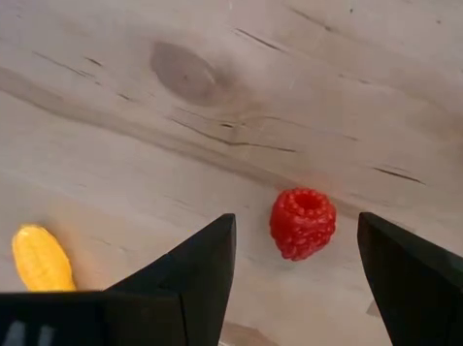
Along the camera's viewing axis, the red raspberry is 11 cm out.
